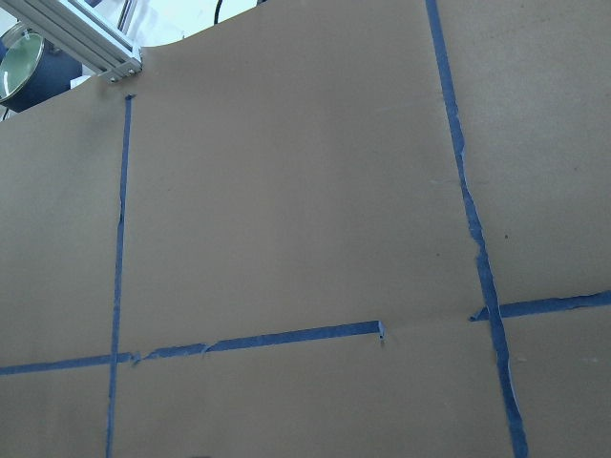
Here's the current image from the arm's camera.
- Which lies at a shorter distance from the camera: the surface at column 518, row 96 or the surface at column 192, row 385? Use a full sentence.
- Looking at the surface at column 518, row 96 and the surface at column 192, row 385, what sits nearer the lens is the surface at column 518, row 96.
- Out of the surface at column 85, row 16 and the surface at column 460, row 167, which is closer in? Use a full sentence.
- Of the surface at column 85, row 16 and the surface at column 460, row 167, the camera is closer to the surface at column 460, row 167.
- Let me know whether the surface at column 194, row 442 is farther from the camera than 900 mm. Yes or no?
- no
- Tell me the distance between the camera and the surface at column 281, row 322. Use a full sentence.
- The depth of the surface at column 281, row 322 is 415 mm.
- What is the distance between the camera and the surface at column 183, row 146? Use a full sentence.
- The depth of the surface at column 183, row 146 is 530 mm.
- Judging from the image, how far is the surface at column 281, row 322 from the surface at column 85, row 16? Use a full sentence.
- Measured point to point, the surface at column 281, row 322 and the surface at column 85, row 16 are 416 mm apart.
